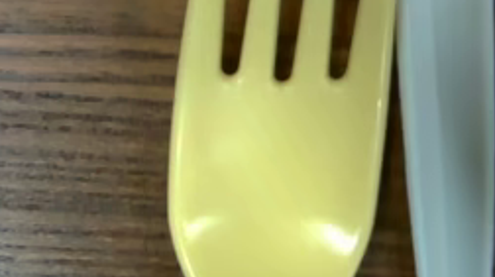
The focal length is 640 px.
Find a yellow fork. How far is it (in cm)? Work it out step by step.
Pixel: (274, 169)
Edges: (170, 188), (374, 207)
Apparent size = √((374 - 170)² + (207 - 188)²) = 205 px
True size ≈ 2.6 cm
Depth = focal length × true size / apparent size = 640 × 2.6 / 205 = 8.1 cm
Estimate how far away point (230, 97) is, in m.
0.076
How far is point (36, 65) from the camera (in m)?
0.077
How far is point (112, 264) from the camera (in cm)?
8.7
